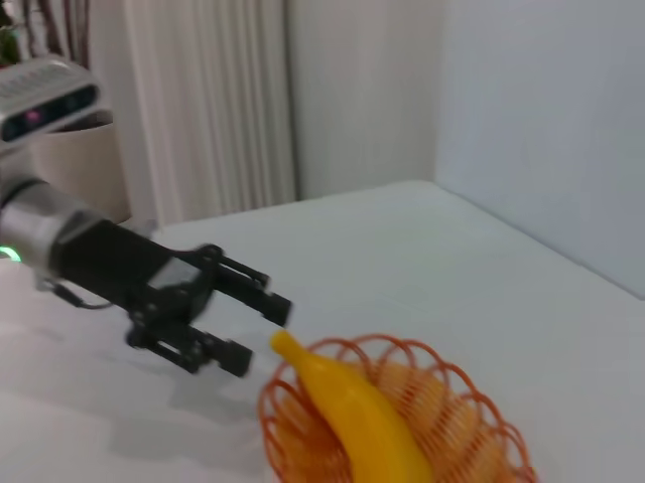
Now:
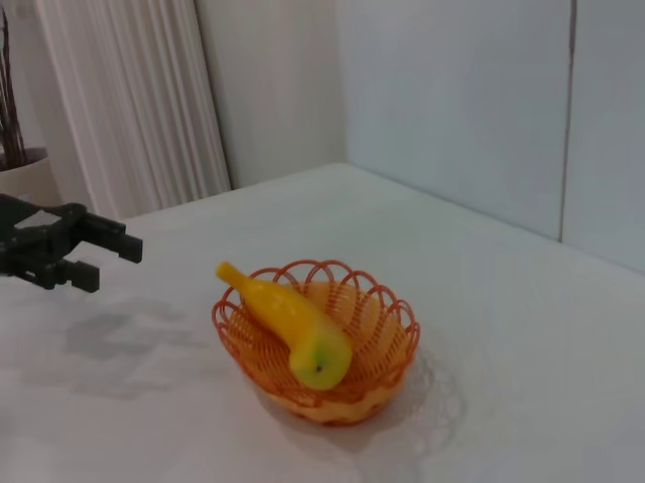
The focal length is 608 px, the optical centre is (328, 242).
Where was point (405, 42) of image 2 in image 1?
[526, 54]
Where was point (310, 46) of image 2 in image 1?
[403, 39]
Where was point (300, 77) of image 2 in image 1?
[387, 72]
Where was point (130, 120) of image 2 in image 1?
[201, 95]
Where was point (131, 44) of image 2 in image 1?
[210, 16]
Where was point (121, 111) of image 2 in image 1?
[193, 85]
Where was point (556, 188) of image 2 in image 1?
out of view
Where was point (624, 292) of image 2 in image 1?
out of view
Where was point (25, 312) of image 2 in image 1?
[50, 335]
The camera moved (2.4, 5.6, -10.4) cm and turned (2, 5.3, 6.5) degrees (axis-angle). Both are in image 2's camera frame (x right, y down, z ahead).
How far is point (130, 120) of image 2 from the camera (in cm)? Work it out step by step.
In image 1: (201, 95)
Lens distortion: small
Corrected for the turn = (201, 95) rotated by (-2, -5.3, -6.5) degrees = (127, 133)
Shift in y = 133 − 120 = 13 px
Pixels from centre = 133 − 242 = -109 px
Depth = (focal length × move down − pixels from centre × move ahead) ÷ shift = (608 × 5.6 − (-109) × (-10.4)) ÷ 13 = (3404.8 − 1133.6) ÷ 13 = 2271.2 ÷ 13 = 174.7 cm
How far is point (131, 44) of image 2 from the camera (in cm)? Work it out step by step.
In image 1: (210, 16)
Lens distortion: small
Corrected for the turn = (210, 16) rotated by (-2, -5.3, -6.5) degrees = (128, 53)
Shift in y = 53 − 44 = 9 px, too small to triangulate
Depth by eye ≈ 161.3 cm
